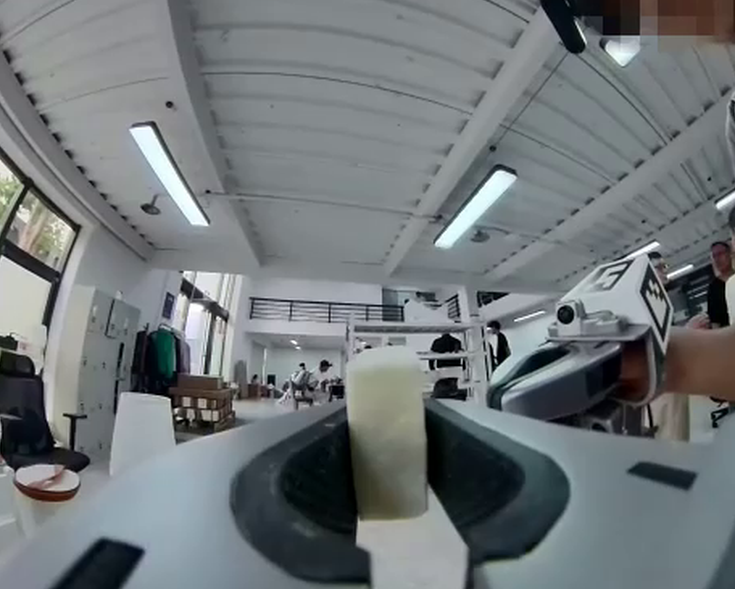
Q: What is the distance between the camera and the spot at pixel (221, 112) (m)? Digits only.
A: 1.36
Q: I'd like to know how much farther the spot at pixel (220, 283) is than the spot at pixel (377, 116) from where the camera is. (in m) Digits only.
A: 3.98
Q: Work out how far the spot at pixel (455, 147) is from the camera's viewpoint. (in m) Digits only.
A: 1.66
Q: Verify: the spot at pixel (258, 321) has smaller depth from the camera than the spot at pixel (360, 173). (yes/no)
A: No
